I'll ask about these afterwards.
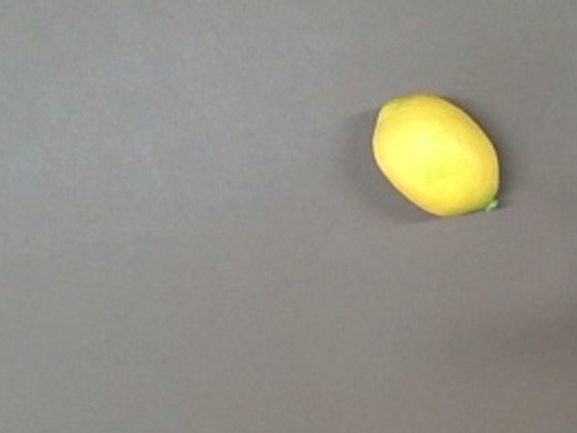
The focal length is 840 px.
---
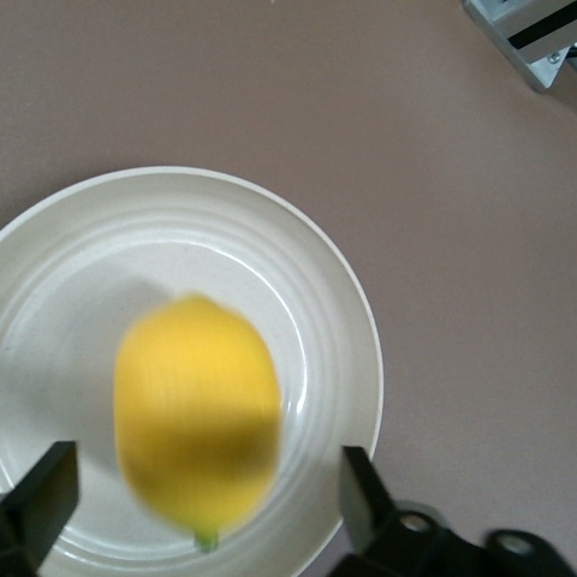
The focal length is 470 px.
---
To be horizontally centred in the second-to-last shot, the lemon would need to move left.
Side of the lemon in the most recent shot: left.
